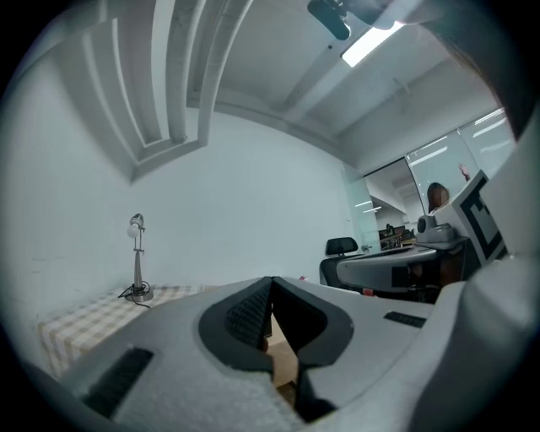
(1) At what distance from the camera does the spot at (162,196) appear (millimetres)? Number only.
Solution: 732
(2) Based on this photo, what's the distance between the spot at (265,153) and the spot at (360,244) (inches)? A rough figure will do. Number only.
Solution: 71
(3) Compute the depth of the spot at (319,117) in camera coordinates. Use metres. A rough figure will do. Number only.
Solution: 2.19
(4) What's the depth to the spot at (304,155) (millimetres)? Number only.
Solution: 1544
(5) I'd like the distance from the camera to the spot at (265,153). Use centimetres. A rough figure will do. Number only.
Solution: 125
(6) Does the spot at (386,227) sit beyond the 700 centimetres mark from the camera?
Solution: No
